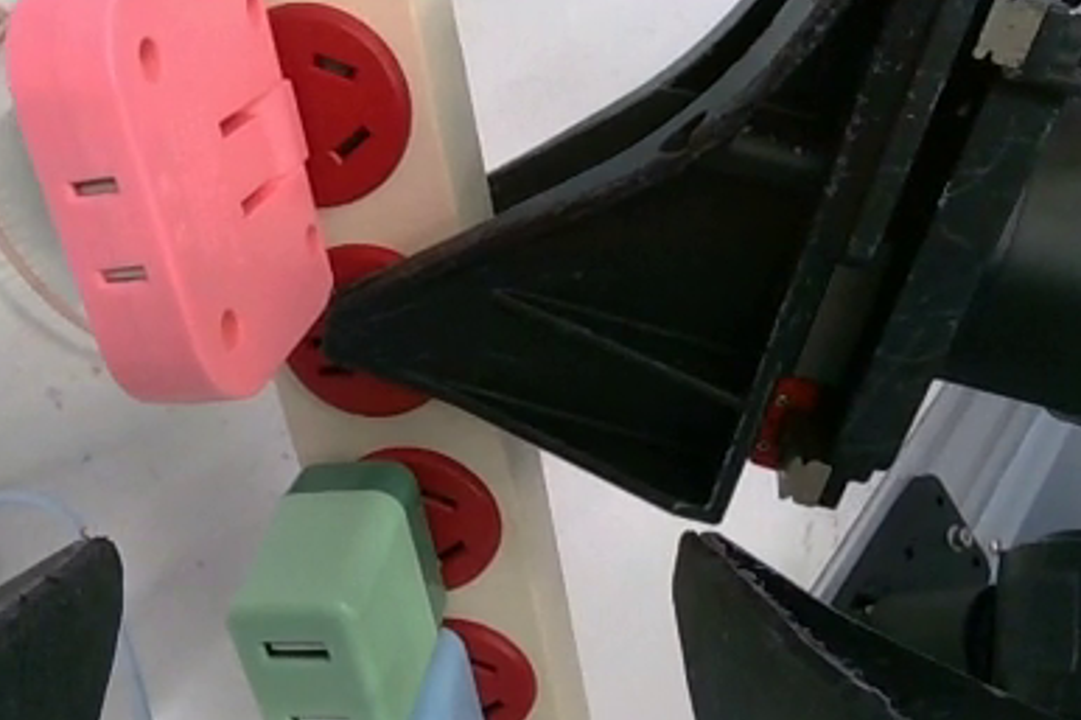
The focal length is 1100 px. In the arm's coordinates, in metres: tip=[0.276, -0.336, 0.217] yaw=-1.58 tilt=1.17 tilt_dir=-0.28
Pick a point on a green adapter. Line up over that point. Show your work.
Green adapter: at (334, 626)
Spot straight below the gripper: (245, 571)
Gap right in the picture ≈ 0.012 m
Gap up in the picture ≈ -0.010 m
Picture right, in the arm's axes = (cos(yaw), sin(yaw)) = (cos(-1.58), sin(-1.58)) = (-0.009, -1.000)
Picture up, in the arm's axes = (-sin(yaw), cos(yaw)) = (1.000, -0.009)
Move = gap right · picture right + gap up · picture up = 0.012 · (-0.009, -1.000) + (-0.010) · (1.000, -0.009) = (-0.010, -0.012) m
Goal = tip + move = (0.276, -0.336) + (-0.010, -0.012) = (0.266, -0.348) m
Distance to move = √((-0.010)² + (-0.012)²) = 0.016 m
Lined up to begin with (within 0.02 m)? 0.016 < 0.02, so yes
